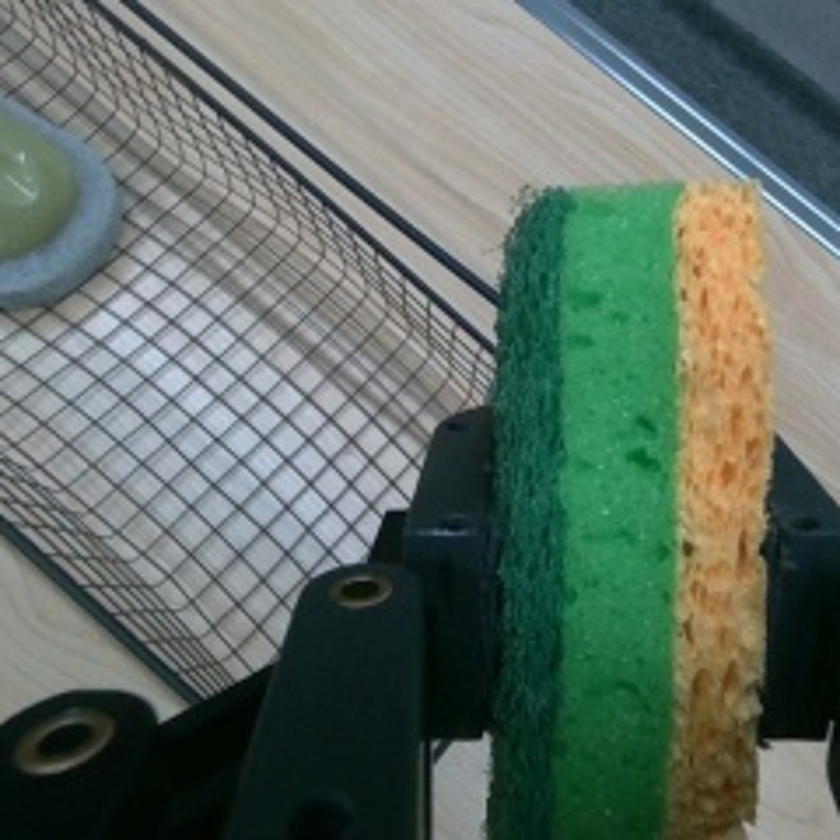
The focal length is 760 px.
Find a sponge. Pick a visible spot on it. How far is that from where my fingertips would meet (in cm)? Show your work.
Where the fingertips would meet: at (593, 478), depth ≈ 11.2 cm
Sponge: at (635, 344), depth ≈ 7.1 cm
Ahead = object depth - fingertip depth = 7.1 - 11.2 = -4.1 cm
Right of the fingertips ≈ 0.1 cm
Down from the fingertips ≈ -1.5 cm
Total distance = √(ahead² + right² + down²) = √((-4.1)² + 0.1² + (-1.5)²) = 4.4 cm
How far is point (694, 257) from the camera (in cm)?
7.4
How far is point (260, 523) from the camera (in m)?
0.303
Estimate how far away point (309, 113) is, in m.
0.364
